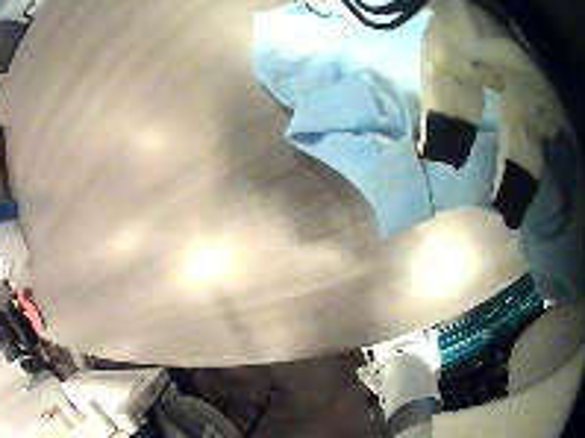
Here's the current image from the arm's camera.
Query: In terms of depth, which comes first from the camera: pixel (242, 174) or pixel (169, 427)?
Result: pixel (242, 174)
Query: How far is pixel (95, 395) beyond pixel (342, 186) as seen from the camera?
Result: 63.3cm
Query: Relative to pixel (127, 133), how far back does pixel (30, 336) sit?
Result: 115.7cm
